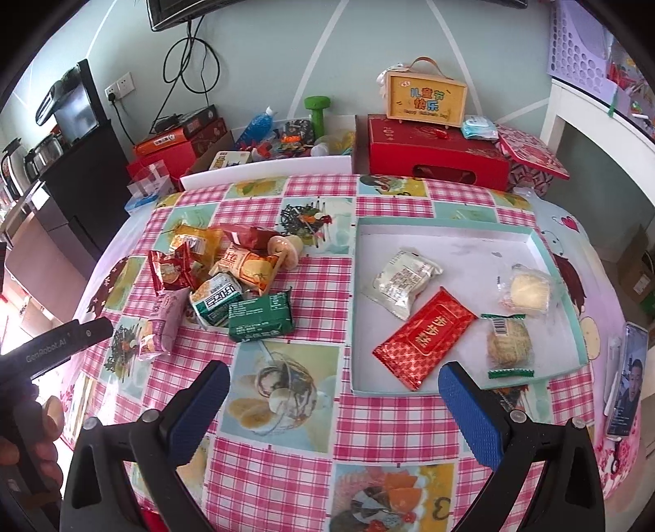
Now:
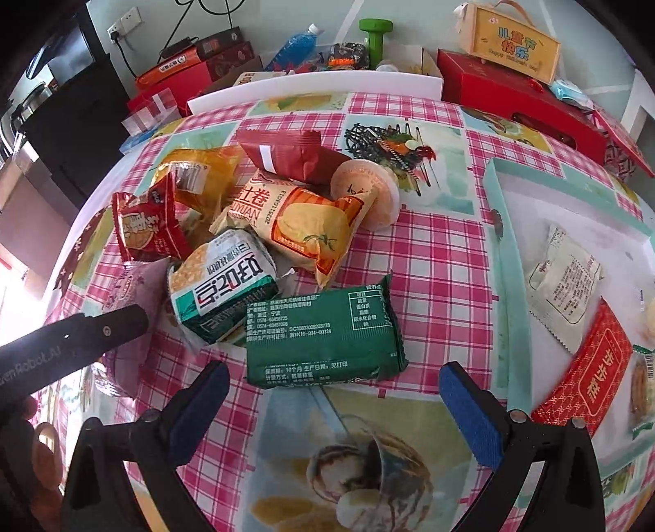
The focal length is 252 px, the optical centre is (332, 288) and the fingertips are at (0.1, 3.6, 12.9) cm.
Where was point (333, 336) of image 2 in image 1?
[263, 313]
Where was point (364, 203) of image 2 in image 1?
[279, 257]
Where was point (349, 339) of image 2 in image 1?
[269, 314]
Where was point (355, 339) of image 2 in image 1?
[271, 314]
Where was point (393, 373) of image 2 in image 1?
[289, 328]
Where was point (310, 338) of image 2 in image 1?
[254, 314]
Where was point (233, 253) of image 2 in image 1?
[222, 283]
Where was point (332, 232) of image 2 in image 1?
[265, 272]
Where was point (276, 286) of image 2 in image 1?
[242, 297]
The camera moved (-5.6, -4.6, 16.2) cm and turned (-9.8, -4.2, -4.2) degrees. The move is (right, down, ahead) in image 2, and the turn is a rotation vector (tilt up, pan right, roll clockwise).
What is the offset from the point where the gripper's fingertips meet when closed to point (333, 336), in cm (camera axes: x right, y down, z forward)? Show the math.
Same point in image 1: (263, 313)
Lens distortion: small
Without the rotation = (263, 313) rotated by (9.8, 4.2, 4.2) degrees = (283, 265)
Disparity in y = 265 − 336 = -71 px
Pixels from centre = 265 − 288 = -23 px
Depth = (focal length × move down − pixels from centre × move ahead) ÷ disparity = (252 × (-4.6) − (-23) × 16.2) ÷ (-71) = (-1159.2 − (-372.6)) ÷ (-71) = -786.6 ÷ (-71) = 11.1 cm
Right of the camera = (x − centre x) × depth ÷ focal length = (333 − 332) × 11.1 ÷ 252 = 0.0 cm
Down from the camera = (y − centre y) × depth ÷ focal length = (336 − 288) × 11.1 ÷ 252 = 2.1 cm
From the fingertips = (right, down, depth) − fingertips = (0.0, 2.1, 11.1) − (0.1, 3.6, 12.9) = (-0.1, -1.5, -1.8) cm
Would the fingertips close on that exact spot? no
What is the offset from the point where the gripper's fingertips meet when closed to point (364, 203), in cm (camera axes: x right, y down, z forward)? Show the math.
Same point in image 1: (279, 257)
Lens distortion: small
Without the rotation = (279, 257) rotated by (9.8, 4.2, 4.2) degrees = (301, 209)
Disparity in x = 301 − 364 = -63 px
Pixels from centre = 301 − 332 = -31 px
Depth = (focal length × move right − pixels from centre × move ahead) ÷ disparity = (252 × (-5.6) − (-31) × 16.2) ÷ (-63) = (-1411.2 − (-502.2)) ÷ (-63) = -909 ÷ (-63) = 14.4 cm
Right of the camera ≈ 1.9 cm
Down from the camera ≈ -5.1 cm
From the fingertips = (right, down, depth) − fingertips = (1.9, -5.1, 14.4) − (0.1, 3.6, 12.9) = (1.8, -8.7, 1.5) cm
Would the fingertips close on that exact spot? no
